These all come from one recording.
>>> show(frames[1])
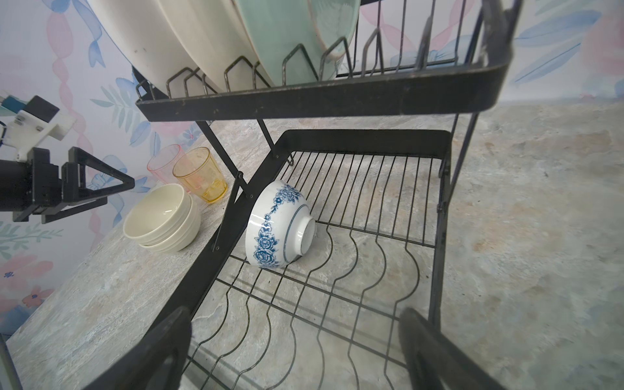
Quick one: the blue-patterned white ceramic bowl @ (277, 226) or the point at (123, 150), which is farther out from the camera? the point at (123, 150)
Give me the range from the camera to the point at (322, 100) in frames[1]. 116 mm
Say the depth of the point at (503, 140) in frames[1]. 349 mm
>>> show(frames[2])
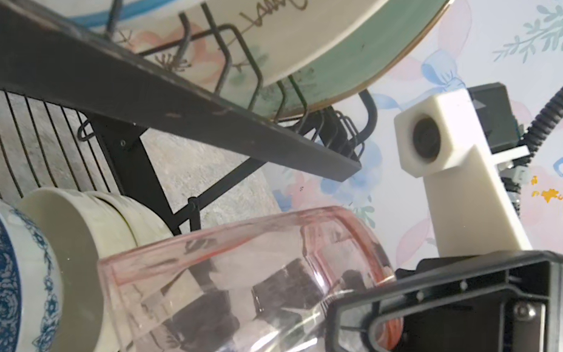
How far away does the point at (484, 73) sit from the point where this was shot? 719 mm
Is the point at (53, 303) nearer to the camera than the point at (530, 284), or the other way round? the point at (530, 284)
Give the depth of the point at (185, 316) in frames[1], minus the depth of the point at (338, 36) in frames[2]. -64 mm
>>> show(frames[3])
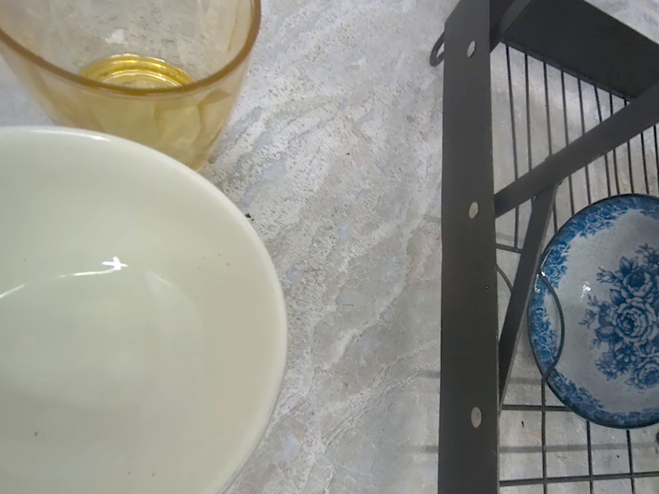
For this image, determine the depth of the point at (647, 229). 208 mm
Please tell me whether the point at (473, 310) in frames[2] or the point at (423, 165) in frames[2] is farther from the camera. the point at (423, 165) in frames[2]
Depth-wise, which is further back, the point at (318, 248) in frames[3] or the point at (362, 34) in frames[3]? the point at (362, 34) in frames[3]
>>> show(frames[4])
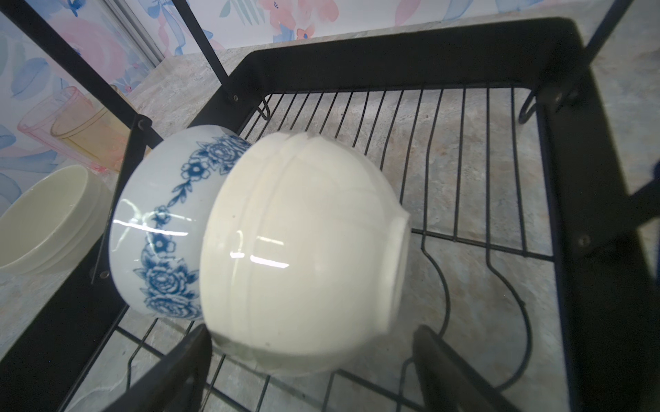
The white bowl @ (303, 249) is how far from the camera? 74 mm
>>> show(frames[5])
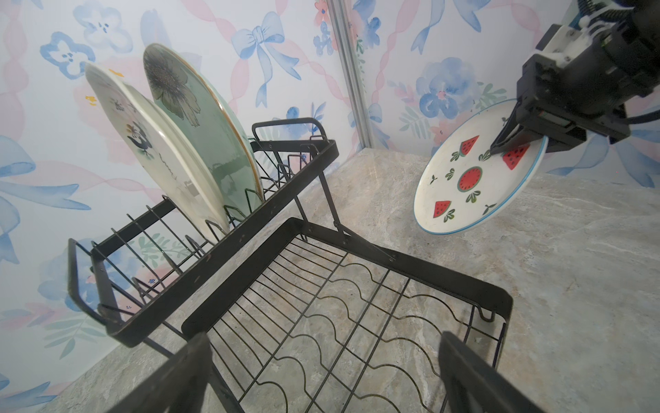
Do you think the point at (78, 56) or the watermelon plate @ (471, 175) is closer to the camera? the watermelon plate @ (471, 175)
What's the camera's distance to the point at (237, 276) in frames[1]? 324 mm
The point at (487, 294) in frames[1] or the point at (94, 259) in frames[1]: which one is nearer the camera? the point at (487, 294) in frames[1]
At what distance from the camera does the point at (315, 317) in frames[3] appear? 238 mm
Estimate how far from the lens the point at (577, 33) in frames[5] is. 253 mm
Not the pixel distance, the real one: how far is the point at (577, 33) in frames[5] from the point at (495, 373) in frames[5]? 369 mm
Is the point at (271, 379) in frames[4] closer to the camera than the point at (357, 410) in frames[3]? yep
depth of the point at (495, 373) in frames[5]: 69 mm
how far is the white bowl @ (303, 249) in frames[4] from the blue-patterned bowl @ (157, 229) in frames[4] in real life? 68 mm
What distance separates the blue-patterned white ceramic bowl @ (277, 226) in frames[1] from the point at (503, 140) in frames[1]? 386 mm
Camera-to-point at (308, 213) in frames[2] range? 146 mm
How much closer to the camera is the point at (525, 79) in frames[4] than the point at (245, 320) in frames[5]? 252 mm
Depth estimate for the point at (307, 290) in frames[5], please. 443 mm
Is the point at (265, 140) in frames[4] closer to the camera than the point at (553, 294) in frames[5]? yep
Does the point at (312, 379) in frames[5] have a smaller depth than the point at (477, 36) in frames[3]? nope
